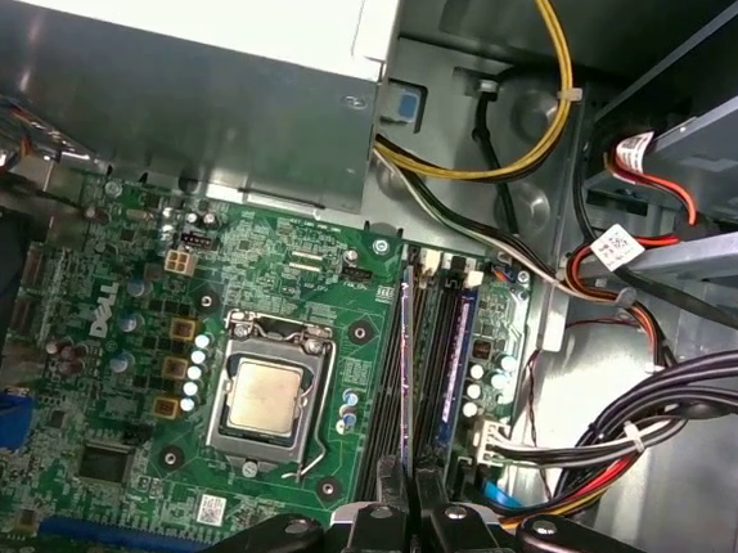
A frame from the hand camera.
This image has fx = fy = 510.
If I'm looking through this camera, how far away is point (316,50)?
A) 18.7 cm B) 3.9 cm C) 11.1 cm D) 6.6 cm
C
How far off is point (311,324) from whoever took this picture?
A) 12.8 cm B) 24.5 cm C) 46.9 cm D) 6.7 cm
B
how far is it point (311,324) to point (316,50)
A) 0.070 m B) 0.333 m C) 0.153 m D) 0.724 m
C
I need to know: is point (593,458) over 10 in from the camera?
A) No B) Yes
A
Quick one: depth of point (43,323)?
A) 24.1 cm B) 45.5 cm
A
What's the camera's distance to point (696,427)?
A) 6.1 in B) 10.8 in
B
